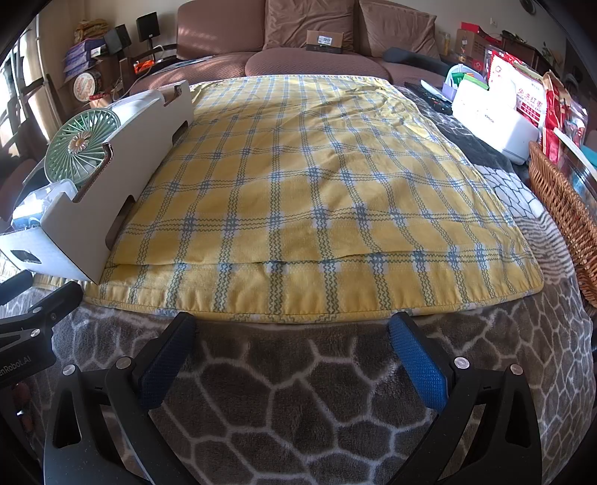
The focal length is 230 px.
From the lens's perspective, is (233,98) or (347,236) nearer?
(347,236)

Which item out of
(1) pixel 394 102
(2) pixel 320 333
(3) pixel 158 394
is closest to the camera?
(3) pixel 158 394

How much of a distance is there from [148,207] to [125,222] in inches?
0.90

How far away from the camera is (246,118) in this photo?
0.26m

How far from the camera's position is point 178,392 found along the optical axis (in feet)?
0.28

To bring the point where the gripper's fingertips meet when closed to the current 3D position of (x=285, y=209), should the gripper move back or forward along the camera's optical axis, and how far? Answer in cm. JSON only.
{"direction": "forward", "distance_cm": 2.4}

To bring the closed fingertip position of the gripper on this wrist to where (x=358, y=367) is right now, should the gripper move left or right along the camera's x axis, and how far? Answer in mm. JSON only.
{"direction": "right", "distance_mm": 30}

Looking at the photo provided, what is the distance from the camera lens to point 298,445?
74mm

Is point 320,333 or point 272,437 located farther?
point 320,333

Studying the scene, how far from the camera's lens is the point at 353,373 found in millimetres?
94

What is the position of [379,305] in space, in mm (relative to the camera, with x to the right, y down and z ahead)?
(46, 30, 113)

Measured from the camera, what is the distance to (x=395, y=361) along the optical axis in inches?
3.77

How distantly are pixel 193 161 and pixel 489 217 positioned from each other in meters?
0.29

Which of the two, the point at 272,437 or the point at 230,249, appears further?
the point at 230,249

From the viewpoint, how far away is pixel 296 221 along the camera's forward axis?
0.15m

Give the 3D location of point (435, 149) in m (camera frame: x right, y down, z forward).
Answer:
(0.171, -0.119, 0.219)

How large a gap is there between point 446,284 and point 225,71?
105.6 centimetres

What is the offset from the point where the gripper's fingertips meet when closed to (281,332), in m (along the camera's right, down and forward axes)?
(-0.007, 0.005, -0.022)

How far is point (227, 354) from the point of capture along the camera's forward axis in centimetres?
9.9

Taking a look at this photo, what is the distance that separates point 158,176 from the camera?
182mm

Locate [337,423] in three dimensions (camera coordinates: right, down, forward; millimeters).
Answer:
(20, 79, 80)

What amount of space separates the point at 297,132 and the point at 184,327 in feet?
0.71

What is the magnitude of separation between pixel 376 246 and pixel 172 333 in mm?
121

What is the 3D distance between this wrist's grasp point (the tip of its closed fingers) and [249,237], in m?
0.05

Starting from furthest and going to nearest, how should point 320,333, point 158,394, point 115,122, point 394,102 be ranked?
1. point 394,102
2. point 115,122
3. point 320,333
4. point 158,394

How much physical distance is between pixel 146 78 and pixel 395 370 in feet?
4.39

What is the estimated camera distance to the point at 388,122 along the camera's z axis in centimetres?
25.6
